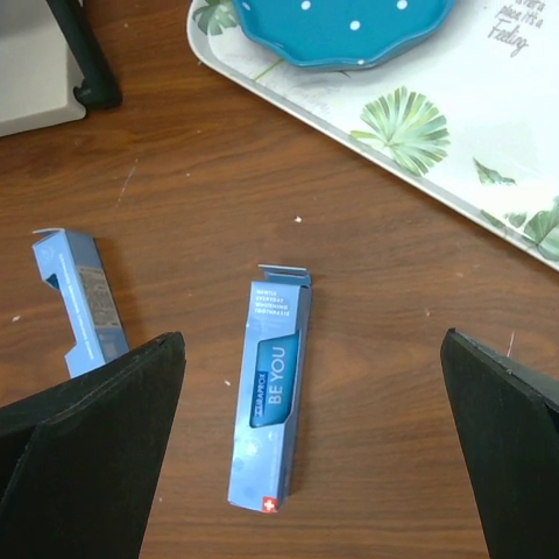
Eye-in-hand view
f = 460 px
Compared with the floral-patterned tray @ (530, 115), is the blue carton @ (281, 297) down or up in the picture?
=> down
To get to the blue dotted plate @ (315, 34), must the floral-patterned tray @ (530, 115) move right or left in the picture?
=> left
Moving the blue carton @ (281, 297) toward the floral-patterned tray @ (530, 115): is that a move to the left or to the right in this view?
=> right
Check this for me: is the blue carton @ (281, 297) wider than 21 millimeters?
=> yes
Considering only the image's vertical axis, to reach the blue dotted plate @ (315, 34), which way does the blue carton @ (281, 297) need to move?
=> up
